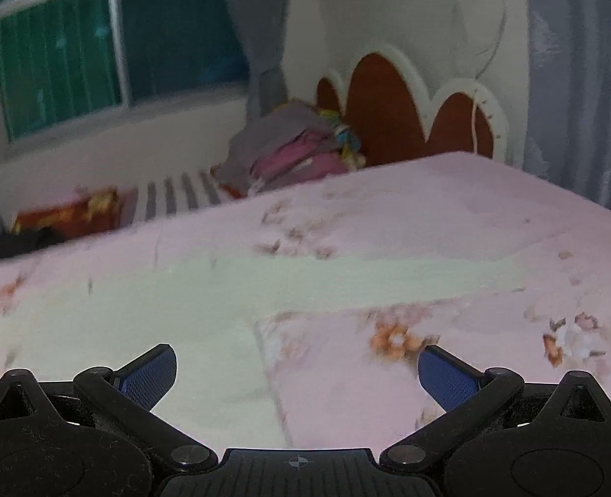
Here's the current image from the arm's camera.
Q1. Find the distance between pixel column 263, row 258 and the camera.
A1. It's roughly 58.6 centimeters from the lens.

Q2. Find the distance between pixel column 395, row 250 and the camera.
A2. It's roughly 56.8 centimeters from the lens.

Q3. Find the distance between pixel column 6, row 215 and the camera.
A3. It's roughly 167.4 centimeters from the lens.

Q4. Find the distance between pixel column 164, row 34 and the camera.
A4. It's roughly 175.5 centimeters from the lens.

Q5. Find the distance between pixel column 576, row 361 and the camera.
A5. It's roughly 31.8 centimeters from the lens.

